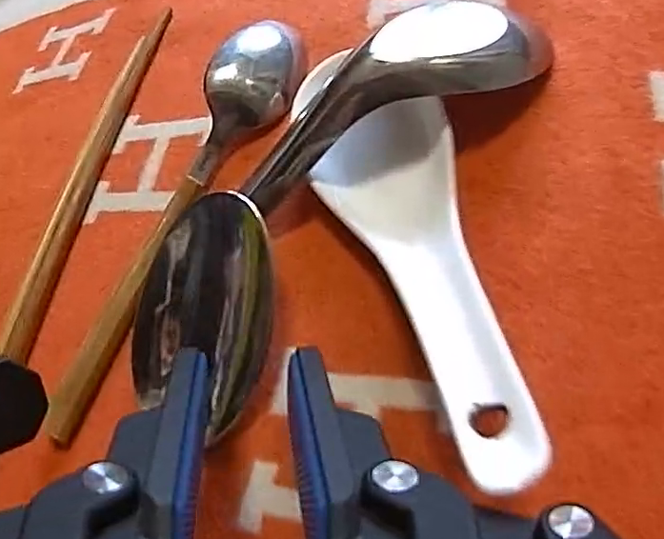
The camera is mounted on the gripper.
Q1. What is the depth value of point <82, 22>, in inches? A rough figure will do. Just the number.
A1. 9

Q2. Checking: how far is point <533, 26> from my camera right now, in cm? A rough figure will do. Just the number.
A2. 14

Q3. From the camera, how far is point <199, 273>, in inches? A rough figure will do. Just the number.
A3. 5

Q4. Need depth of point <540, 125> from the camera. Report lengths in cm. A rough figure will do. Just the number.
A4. 14

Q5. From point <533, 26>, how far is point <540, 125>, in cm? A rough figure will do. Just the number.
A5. 3

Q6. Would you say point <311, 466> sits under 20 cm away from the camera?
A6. Yep.

